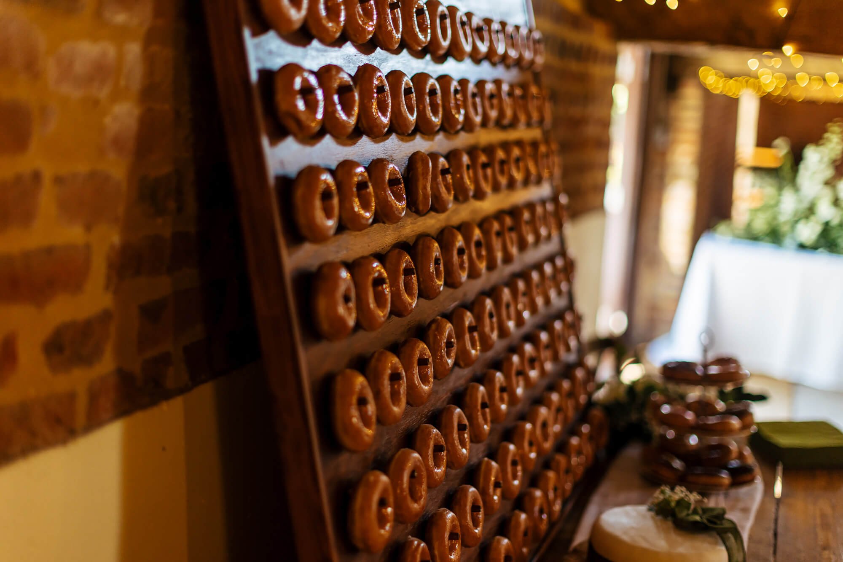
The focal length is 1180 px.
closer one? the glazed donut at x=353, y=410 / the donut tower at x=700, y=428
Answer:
The glazed donut
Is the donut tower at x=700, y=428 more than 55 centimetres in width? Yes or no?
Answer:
No
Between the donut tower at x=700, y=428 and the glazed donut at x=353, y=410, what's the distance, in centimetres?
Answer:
Around 97.1 centimetres
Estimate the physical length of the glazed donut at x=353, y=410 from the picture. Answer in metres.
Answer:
Around 0.094 metres
